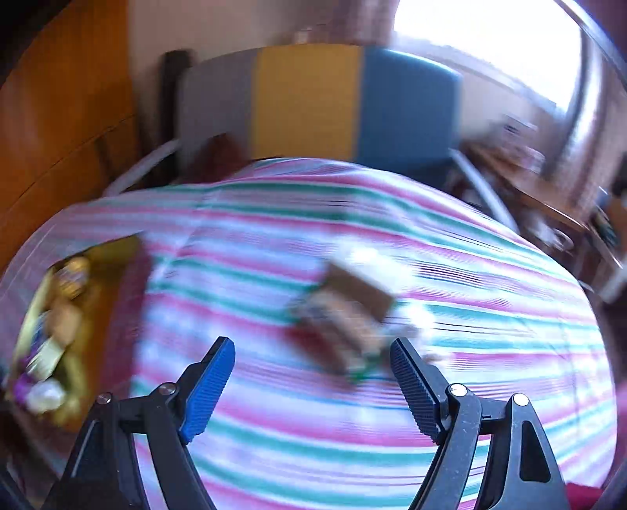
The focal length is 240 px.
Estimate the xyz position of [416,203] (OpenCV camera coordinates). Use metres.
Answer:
(0.183, -0.121, 0.378)

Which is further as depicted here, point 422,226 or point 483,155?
point 483,155

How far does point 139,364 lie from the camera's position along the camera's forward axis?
0.21 metres

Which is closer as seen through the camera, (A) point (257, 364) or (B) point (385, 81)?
(A) point (257, 364)

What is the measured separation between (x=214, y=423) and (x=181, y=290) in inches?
6.93

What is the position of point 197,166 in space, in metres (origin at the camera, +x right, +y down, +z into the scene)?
(-0.485, -0.452, 0.865)

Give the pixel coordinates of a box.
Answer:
(345, 313)

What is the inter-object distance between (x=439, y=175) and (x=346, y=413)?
889 millimetres

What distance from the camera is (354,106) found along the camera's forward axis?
68.0 centimetres

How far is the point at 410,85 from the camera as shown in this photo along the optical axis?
59.7 cm

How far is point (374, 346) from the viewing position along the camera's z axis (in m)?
0.22

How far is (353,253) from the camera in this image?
27.2 cm

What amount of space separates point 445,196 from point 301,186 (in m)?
0.28

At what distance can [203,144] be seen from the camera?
0.84 meters

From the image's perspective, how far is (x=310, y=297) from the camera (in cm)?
25.8

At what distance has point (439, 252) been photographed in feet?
1.14

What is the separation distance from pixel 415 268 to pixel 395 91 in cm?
70.5

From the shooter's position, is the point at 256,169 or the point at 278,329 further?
the point at 256,169
